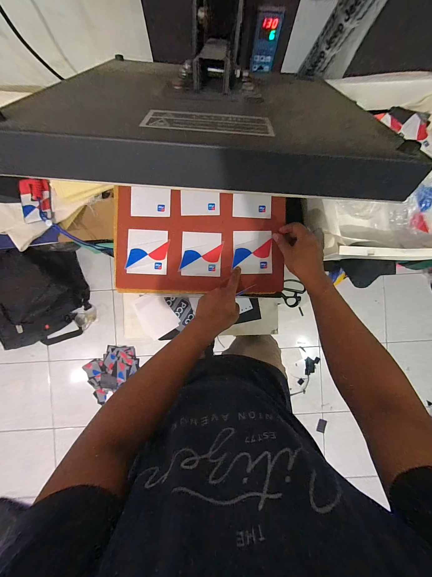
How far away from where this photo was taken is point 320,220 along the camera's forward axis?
19.41 inches

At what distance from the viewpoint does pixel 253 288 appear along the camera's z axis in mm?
501

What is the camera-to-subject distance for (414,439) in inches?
9.52

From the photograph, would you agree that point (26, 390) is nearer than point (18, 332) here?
No

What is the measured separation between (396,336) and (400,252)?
1231mm

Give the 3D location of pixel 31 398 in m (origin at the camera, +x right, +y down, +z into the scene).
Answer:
(-1.178, 0.699, 1.359)

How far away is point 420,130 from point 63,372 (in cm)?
186.5

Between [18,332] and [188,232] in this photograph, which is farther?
[18,332]

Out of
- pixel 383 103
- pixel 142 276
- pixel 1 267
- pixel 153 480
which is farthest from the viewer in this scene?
pixel 1 267

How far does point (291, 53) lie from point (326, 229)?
43.9 cm

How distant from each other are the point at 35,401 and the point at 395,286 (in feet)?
7.830

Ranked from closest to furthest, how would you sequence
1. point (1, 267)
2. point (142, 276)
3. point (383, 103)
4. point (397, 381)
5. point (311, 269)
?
1. point (397, 381)
2. point (311, 269)
3. point (142, 276)
4. point (383, 103)
5. point (1, 267)

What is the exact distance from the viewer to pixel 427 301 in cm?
126.3

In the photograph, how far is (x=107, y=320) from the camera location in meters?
1.302

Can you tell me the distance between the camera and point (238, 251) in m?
0.495

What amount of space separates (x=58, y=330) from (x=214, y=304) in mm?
1227

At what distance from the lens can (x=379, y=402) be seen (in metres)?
0.286

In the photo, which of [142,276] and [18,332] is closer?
[142,276]

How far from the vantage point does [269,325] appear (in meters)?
0.640

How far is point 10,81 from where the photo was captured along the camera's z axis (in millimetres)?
584

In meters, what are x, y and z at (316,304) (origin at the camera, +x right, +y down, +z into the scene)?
(0.189, 0.031, 0.401)

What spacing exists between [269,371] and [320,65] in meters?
0.717

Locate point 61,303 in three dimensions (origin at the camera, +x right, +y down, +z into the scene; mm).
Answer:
(-870, 85, 1200)
